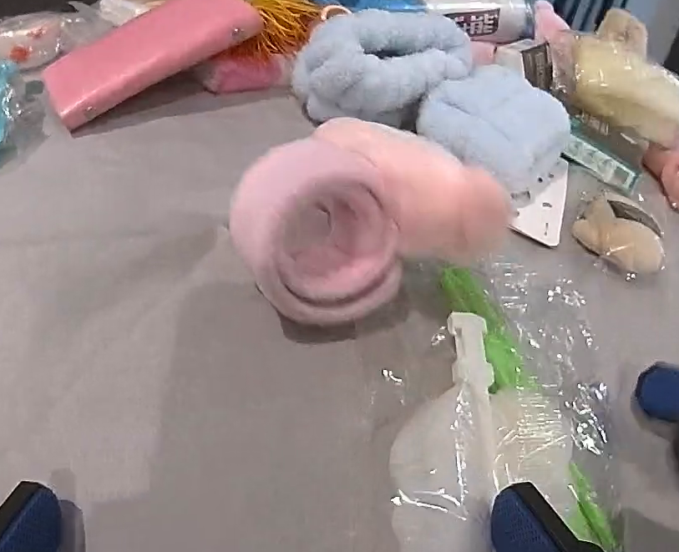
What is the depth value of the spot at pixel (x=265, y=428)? The depth is 12.5 cm.
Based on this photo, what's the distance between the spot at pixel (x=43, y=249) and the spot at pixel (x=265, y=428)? My estimate is 9.6 cm.
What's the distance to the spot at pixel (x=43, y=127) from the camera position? 20.2 cm or so.
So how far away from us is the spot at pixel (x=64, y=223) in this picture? The camera is 16.1 cm from the spot at pixel (x=64, y=223).
